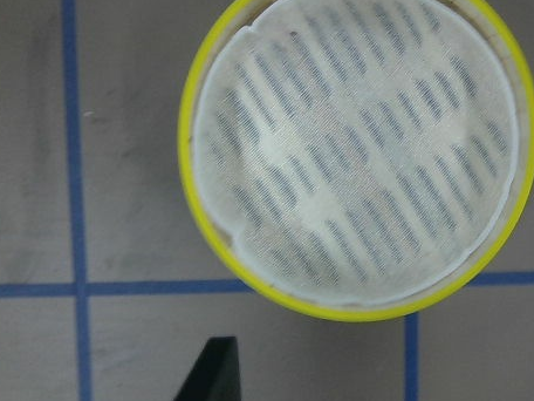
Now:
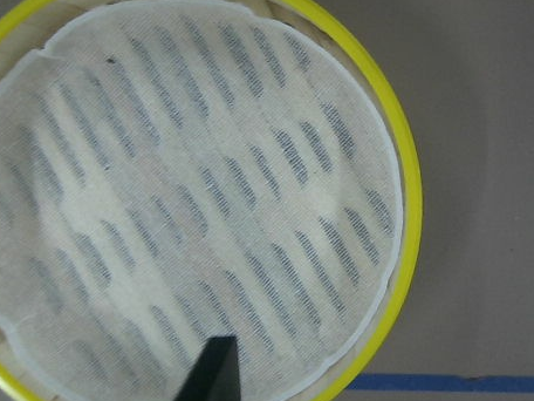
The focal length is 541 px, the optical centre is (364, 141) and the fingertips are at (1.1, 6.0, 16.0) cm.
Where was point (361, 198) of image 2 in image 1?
[483, 127]
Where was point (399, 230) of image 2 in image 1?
[516, 148]
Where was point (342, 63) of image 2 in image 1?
[469, 24]
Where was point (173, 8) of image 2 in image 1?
out of view
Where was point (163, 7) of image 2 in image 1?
out of view
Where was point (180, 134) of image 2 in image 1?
[346, 86]
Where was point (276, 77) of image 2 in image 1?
[416, 39]
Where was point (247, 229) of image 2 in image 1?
[398, 156]
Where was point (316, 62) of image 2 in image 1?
[446, 25]
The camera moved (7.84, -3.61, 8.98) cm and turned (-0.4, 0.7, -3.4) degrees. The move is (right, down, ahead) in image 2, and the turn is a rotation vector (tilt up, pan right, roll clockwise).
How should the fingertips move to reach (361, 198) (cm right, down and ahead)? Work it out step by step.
Match in image 1: (483, 127)
Lens distortion: small
Without the rotation = (483, 127) rotated by (0.4, -0.7, 3.4) degrees = (477, 130)
Shift in x = 477 - 361 = 116 px
Pixels from centre = 477 - 364 = 113 px
Depth = (focal length · move right - pixels from centre · move ahead) / shift = (541 · 7.84 - 113 · 8.98) / 116 = (4241.44 - 1014.74) / 116 = 3226.7 / 116 = 27.8 cm
Right of the camera = (x - centre x) · depth / focal length = (361 - 364) · 27.8 / 541 = -0.2 cm
Down from the camera = (y - centre y) · depth / focal length = (198 - 141) · 27.8 / 541 = 2.9 cm
From the fingertips = (right, down, depth) - fingertips = (-0.2, 2.9, 27.8) - (1.1, 6.0, 16.0) = (-1.3, -3.1, 11.8) cm
Would the fingertips close on that exact spot? no
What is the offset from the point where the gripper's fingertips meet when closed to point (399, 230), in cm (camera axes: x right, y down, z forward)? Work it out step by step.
Match in image 1: (516, 148)
Lens distortion: small
Without the rotation = (516, 148) rotated by (0.4, -0.7, 3.4) degrees = (508, 153)
Shift in x = 508 - 399 = 109 px
Pixels from centre = 508 - 364 = 144 px
Depth = (focal length · move right - pixels from centre · move ahead) / shift = (541 · 7.84 - 144 · 8.98) / 109 = (4241.44 - 1293.12) / 109 = 2948.32 / 109 = 27.0 cm
Right of the camera = (x - centre x) · depth / focal length = (399 - 364) · 27.0 / 541 = 1.7 cm
Down from the camera = (y - centre y) · depth / focal length = (230 - 141) · 27.0 / 541 = 4.4 cm
From the fingertips = (right, down, depth) - fingertips = (1.7, 4.4, 27.0) - (1.1, 6.0, 16.0) = (0.6, -1.6, 11.0) cm
Would the fingertips close on that exact spot? no
